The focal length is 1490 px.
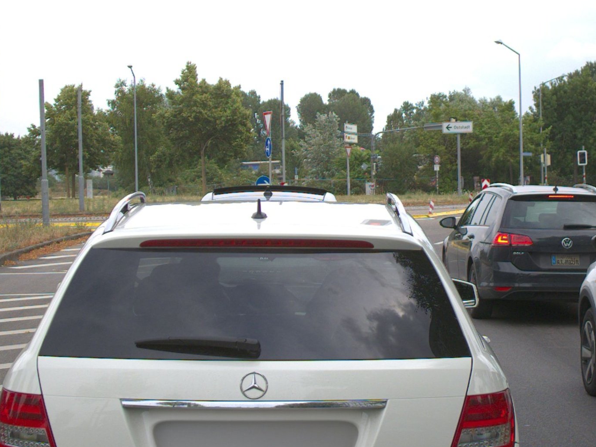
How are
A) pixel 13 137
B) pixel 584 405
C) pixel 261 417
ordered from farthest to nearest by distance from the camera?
pixel 13 137, pixel 584 405, pixel 261 417

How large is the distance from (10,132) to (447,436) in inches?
1861

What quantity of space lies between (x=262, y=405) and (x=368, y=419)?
32 centimetres

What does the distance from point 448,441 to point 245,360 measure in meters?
0.64

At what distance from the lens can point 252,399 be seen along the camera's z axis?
14.0ft

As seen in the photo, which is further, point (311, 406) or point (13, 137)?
point (13, 137)

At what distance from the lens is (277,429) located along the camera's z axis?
4.30 meters

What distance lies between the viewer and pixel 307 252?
461 centimetres

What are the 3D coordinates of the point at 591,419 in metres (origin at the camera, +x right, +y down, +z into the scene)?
(1.89, 1.25, 9.57)

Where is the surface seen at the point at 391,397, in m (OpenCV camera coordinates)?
(0.27, 0.50, 4.31)

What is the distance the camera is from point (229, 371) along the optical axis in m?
4.29

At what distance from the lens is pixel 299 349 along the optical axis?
432 centimetres

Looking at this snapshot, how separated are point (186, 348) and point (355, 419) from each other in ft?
1.76

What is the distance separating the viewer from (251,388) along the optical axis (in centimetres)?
430

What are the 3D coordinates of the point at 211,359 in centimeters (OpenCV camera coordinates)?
(-25, 40, 437)

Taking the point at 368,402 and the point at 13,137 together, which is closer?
the point at 368,402

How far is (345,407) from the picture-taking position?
4266mm

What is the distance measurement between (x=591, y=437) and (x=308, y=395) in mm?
5173

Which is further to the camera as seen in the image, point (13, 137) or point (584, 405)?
point (13, 137)

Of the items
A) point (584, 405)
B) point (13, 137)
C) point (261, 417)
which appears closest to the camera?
point (261, 417)

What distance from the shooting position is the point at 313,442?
433 centimetres

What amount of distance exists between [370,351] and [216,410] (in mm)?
488

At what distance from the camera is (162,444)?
4318 mm
